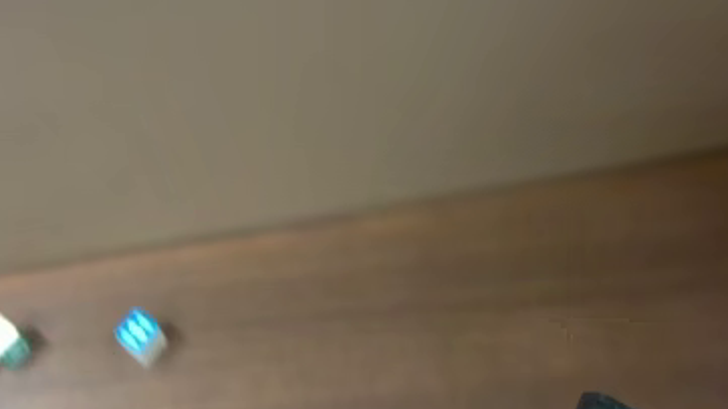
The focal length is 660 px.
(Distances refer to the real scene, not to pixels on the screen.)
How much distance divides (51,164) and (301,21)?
0.250m

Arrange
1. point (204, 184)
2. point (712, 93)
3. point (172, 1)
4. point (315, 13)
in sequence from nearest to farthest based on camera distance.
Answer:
point (172, 1) < point (315, 13) < point (204, 184) < point (712, 93)

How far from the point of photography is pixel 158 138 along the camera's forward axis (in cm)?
53.1

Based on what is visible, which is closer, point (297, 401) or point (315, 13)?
point (315, 13)

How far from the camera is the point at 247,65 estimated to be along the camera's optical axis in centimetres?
49.0

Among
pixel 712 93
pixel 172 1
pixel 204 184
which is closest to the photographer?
pixel 172 1

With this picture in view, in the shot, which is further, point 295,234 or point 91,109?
point 295,234

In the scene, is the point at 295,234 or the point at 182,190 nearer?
the point at 182,190

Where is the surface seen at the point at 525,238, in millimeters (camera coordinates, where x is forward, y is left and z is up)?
(644, -146, -31)

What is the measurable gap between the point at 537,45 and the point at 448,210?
0.621 ft

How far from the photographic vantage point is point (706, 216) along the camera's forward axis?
65.6cm

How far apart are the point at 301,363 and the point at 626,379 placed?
0.260 m

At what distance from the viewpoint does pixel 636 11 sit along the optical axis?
53.3 cm

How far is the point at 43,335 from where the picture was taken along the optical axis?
585 millimetres

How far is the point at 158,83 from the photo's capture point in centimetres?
48.5

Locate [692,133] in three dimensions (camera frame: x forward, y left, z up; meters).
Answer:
(0.677, -0.306, 0.068)

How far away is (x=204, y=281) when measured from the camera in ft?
2.034

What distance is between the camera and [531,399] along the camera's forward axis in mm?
554

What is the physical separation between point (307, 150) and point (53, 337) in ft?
0.979

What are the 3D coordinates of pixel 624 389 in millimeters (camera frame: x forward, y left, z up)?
(559, -200, -145)

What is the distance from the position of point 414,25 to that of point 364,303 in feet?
0.824

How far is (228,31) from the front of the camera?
18.20 inches

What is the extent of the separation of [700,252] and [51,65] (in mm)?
571
